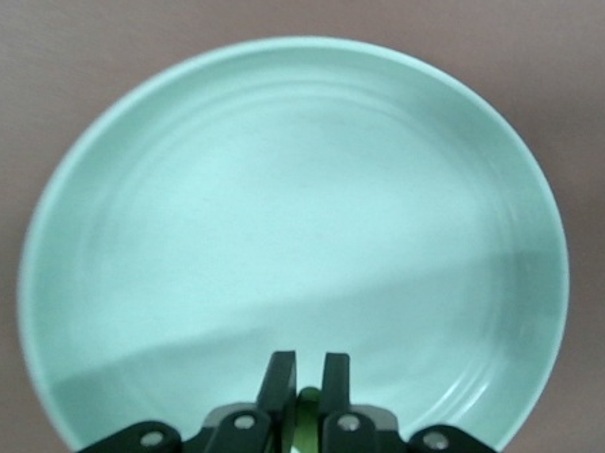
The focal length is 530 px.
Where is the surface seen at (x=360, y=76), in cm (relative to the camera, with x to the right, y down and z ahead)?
(2.0, -5.2, 17.9)

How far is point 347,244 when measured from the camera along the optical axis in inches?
8.15

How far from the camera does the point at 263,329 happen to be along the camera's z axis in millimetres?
216

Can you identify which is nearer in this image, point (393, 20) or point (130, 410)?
point (393, 20)

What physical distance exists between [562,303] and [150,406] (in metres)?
0.169

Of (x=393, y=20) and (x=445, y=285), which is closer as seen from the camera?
(x=393, y=20)

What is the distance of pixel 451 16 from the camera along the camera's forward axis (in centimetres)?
19.1

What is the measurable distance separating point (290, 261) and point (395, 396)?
0.078m

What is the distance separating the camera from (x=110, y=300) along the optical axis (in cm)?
20.4

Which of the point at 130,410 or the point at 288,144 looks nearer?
the point at 288,144

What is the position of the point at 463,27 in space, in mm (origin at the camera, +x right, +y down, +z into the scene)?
(62, -76, 192)

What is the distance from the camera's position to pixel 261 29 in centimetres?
19.0

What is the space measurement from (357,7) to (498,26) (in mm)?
56

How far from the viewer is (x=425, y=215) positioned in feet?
0.669

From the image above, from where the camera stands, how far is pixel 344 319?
0.216m

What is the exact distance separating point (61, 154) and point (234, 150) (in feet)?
0.211

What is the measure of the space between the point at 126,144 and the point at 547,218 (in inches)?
6.10

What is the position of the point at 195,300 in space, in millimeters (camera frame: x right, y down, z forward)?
(-41, 29, 210)

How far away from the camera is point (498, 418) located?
0.218m

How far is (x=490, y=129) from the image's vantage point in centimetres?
18.2

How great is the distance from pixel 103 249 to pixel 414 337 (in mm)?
127
